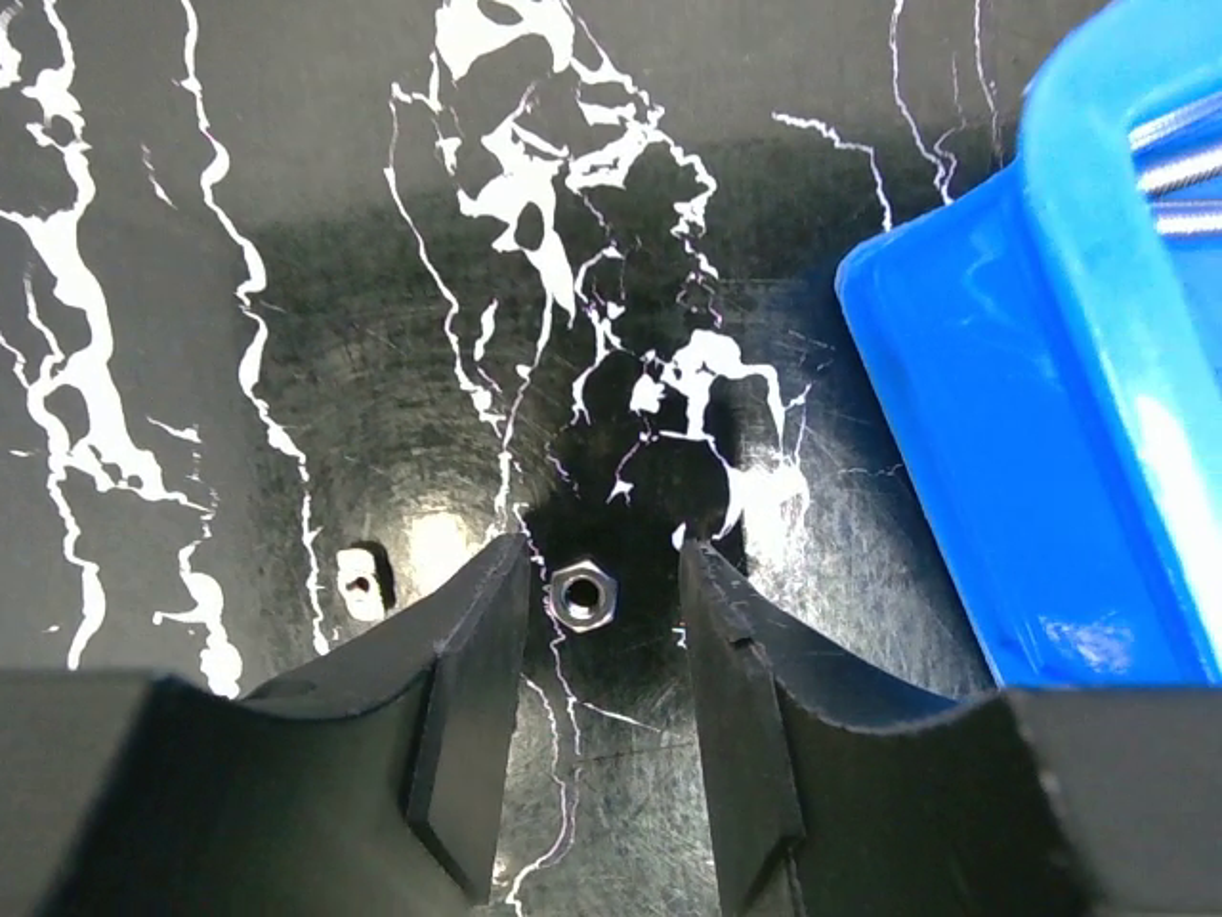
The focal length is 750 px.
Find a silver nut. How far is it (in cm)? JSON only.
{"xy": [583, 593], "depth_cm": 15.7}
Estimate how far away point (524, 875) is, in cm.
16.3
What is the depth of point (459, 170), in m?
0.151
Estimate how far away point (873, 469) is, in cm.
15.3
